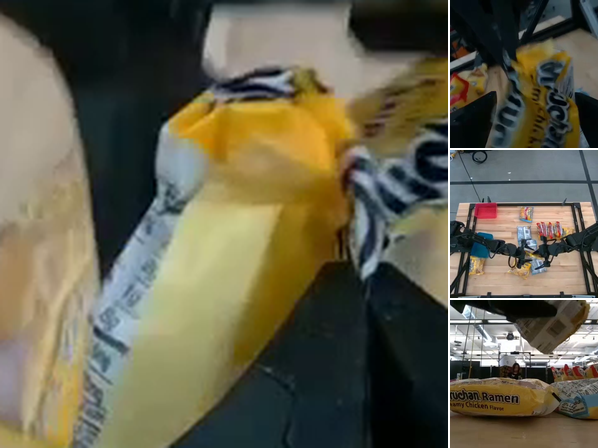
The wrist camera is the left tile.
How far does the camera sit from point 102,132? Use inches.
I'd say 6.2 in.
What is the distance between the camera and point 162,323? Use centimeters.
Roughly 11.1 cm.
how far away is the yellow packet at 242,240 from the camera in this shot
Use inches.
Roughly 4.3 in from the viewpoint.
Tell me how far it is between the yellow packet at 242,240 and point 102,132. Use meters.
Estimated: 0.059 m.
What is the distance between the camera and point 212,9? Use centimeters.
17.0 cm, roughly.
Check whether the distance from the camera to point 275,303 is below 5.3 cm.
no
